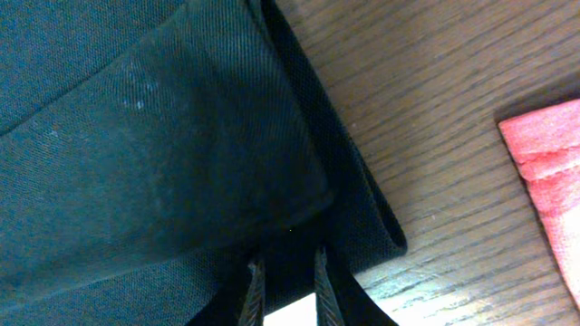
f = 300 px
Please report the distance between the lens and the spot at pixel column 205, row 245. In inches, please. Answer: About 4.1 inches from the camera.
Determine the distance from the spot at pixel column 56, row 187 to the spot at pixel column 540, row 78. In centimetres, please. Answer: Just about 16.5 centimetres.
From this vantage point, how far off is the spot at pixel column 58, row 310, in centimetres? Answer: 11.7 centimetres or so.
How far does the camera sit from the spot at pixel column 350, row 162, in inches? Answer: 3.6 inches.
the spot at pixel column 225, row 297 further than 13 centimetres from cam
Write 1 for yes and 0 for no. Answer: 0
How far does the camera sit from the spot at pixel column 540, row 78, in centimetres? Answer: Close to 8.4 centimetres.
